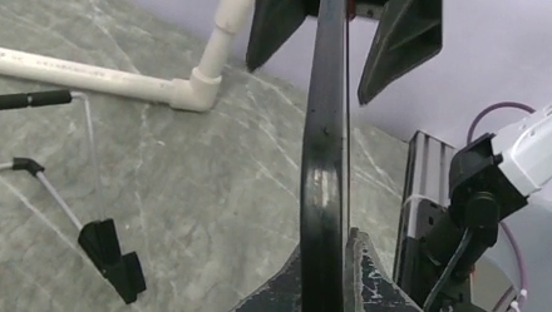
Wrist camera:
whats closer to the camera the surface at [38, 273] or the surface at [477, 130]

The surface at [38, 273].

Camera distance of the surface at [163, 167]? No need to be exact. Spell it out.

Five hundred seventy millimetres.

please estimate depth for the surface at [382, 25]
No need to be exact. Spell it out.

Three hundred forty-two millimetres.

